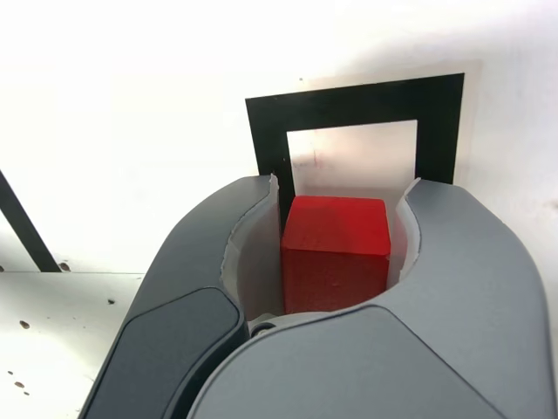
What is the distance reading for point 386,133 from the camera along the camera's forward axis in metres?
0.161

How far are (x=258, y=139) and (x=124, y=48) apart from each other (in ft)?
0.254

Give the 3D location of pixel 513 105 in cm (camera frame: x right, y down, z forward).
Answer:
(10.2, -4.5, 14.5)

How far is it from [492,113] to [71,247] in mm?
267

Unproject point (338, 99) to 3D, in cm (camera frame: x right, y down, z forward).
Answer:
(2.9, -5.1, 15.7)

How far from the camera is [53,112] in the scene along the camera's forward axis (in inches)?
7.38

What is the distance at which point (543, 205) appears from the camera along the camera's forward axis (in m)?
0.165

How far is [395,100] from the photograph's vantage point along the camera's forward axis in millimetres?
153

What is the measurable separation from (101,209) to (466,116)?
212mm

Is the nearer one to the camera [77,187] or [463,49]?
[463,49]

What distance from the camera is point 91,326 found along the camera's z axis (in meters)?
0.286

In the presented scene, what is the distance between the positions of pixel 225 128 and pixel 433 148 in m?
0.103

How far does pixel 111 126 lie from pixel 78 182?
4.9 centimetres

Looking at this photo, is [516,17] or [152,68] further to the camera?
[152,68]

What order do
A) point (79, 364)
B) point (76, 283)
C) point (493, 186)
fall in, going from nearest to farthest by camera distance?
point (493, 186) < point (76, 283) < point (79, 364)

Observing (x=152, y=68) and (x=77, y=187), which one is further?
(x=77, y=187)

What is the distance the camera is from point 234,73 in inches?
6.29

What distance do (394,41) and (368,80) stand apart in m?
0.018

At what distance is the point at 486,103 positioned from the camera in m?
0.147

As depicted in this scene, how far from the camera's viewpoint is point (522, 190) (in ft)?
0.535

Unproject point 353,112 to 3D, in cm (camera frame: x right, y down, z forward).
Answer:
(3.6, -4.6, 15.9)

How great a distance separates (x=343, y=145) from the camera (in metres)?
0.168

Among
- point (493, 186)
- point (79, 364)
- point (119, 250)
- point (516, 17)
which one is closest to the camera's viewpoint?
point (516, 17)
